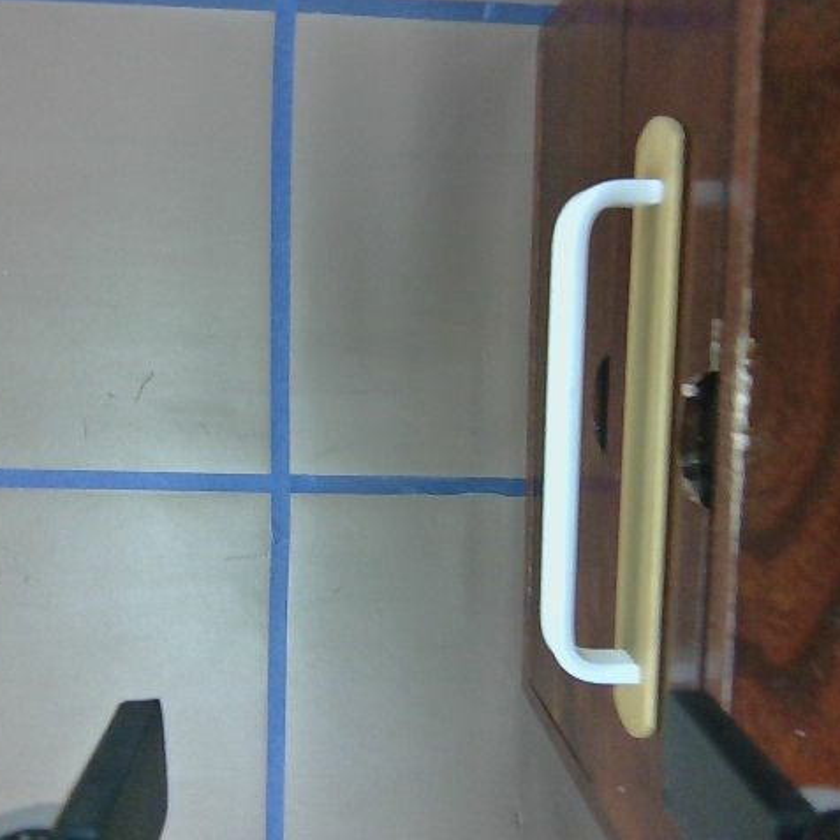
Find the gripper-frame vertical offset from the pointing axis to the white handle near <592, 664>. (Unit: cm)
Go 3.8 centimeters down.
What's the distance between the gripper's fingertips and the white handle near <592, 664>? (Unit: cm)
Estimated at 13.8 centimeters.
